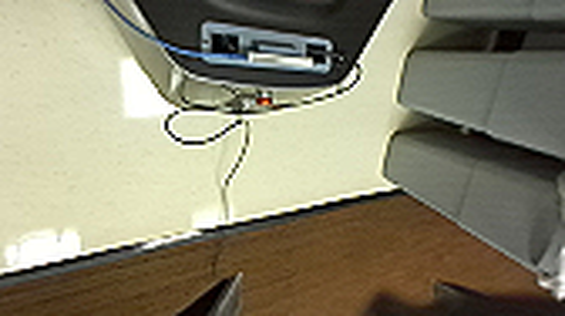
| pixel (x=311, y=257) depth estimate (metres) | 1.167 |
| 3D dist pixel (x=415, y=58) to pixel (x=317, y=42) (metres) | 0.716 |
| more distant: pixel (x=442, y=52) or pixel (x=317, y=42) | pixel (x=442, y=52) |
